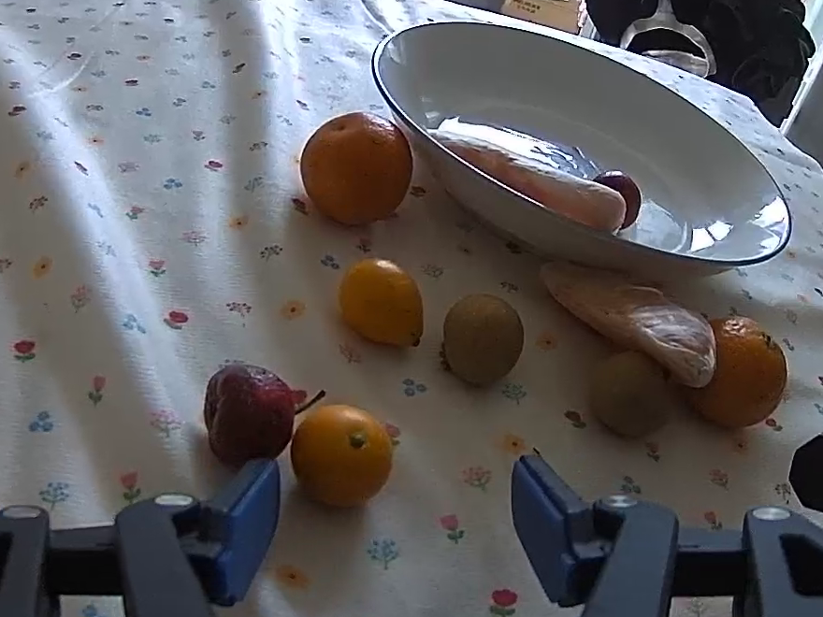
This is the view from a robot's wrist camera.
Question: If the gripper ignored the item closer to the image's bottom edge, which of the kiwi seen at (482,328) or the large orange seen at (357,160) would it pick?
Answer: The large orange

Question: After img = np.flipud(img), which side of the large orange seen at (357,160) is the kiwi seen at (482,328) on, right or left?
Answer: Right

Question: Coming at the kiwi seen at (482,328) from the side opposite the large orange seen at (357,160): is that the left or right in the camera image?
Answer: Right

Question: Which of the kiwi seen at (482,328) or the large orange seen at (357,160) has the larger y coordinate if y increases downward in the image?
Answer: The kiwi

